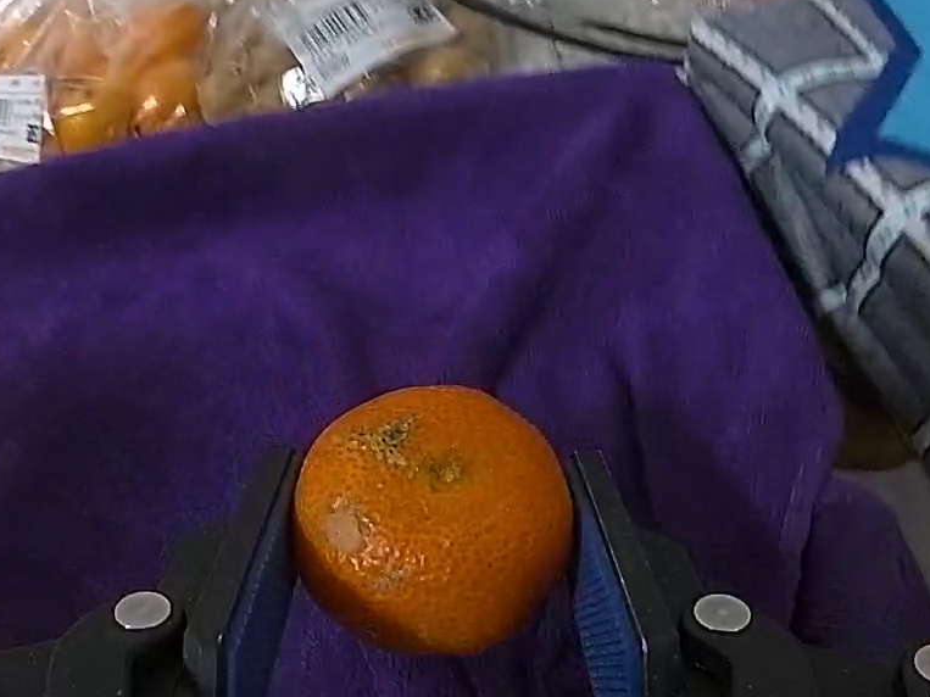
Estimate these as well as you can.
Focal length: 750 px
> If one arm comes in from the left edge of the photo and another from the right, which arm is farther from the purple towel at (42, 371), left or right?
right
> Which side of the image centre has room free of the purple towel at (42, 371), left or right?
right
